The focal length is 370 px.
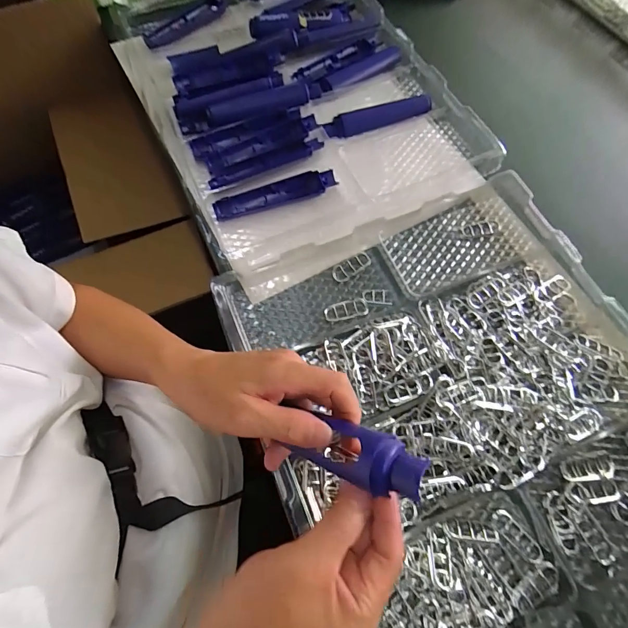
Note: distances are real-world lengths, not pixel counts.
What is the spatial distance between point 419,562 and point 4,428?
359 mm

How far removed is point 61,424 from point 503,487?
0.403 metres

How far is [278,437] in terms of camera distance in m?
0.262

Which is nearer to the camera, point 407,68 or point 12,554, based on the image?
point 12,554

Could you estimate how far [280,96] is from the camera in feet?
1.844

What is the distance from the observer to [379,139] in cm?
55.4

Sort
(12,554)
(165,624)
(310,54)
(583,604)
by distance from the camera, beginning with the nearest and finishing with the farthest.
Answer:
(12,554), (583,604), (165,624), (310,54)

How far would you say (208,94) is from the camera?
22.00 inches

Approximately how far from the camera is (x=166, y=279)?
75.5cm

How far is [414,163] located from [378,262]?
0.173 metres

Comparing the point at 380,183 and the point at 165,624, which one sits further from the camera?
the point at 380,183

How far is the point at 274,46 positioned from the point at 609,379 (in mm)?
663

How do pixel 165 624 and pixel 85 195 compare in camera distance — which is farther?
pixel 85 195

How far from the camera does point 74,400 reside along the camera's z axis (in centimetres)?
33.3

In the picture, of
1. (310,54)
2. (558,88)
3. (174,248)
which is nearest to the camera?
(310,54)

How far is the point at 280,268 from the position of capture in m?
0.461

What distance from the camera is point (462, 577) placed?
0.343 meters

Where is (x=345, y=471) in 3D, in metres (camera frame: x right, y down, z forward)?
(0.021, 0.106, 0.252)

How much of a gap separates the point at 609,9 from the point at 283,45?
61.5 cm

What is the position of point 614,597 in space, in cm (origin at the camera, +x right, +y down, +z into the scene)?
(28.3, 26.6, 35.2)

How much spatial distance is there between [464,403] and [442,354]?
58 millimetres

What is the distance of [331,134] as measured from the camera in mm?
562

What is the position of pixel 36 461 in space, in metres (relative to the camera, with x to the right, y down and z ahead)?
(-0.216, 0.115, 0.291)
